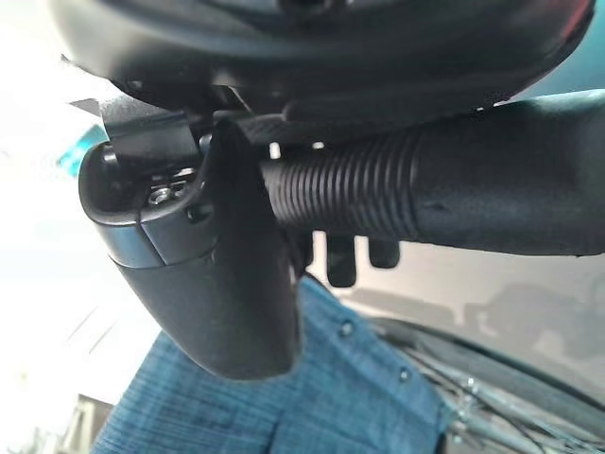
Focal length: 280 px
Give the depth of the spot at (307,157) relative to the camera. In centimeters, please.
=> Around 7.8 cm.
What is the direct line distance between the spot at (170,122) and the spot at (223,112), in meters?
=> Around 0.012 m.
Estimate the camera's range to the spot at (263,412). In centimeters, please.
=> Around 15.9 cm.
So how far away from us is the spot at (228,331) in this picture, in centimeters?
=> Around 7.2 cm.
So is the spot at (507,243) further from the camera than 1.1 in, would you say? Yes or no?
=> Yes.
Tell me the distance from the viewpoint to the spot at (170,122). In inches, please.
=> Around 2.2 in.
